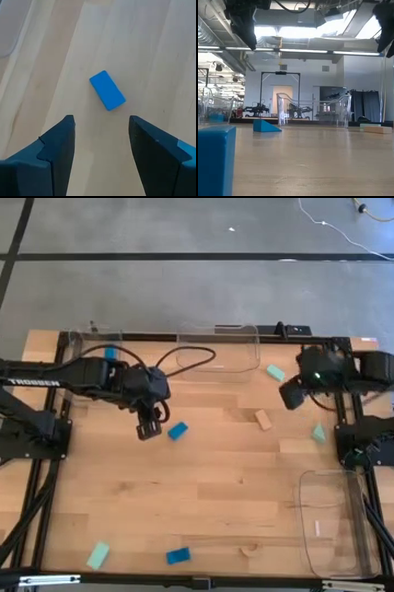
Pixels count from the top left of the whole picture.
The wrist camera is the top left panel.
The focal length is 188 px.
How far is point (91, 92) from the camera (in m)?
0.314
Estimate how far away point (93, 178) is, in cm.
29.8
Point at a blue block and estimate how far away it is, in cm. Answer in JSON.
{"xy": [107, 91], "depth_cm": 29.8}
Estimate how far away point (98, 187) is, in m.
0.297
